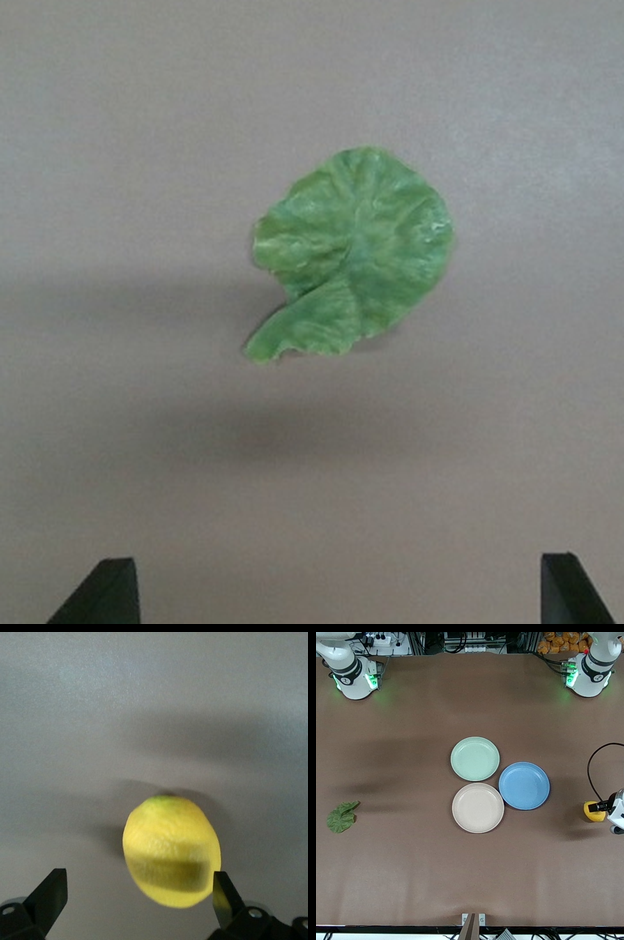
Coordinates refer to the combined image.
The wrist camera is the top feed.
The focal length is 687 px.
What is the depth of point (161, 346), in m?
0.419
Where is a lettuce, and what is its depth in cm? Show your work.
Location: (351, 249)
Edges: (245, 354), (422, 177)
Span in pixels = √((422 − 245)² + (354 − 177)²) = 250 px
Physical span ≈ 14.9 cm
Depth = focal length × physical span / span in pixels = 687 × 14.9 / 250 = 40.9 cm
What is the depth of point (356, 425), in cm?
42.2
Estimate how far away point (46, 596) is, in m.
0.446
